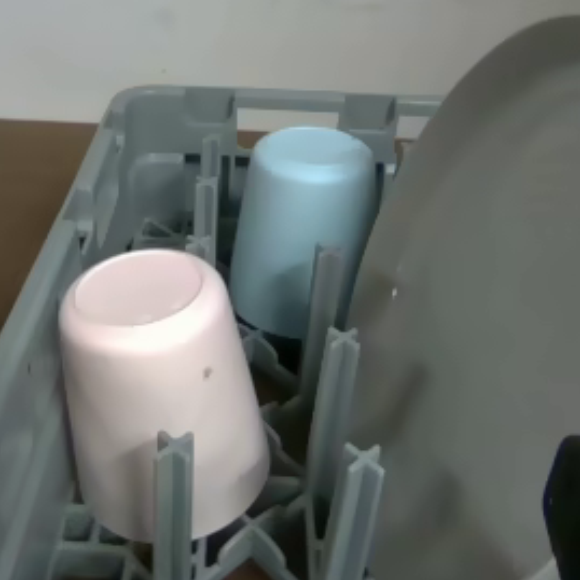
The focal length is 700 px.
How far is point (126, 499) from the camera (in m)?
0.24
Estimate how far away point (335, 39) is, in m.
0.59
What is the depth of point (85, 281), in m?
0.25
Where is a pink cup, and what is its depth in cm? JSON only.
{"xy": [160, 384], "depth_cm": 22.2}
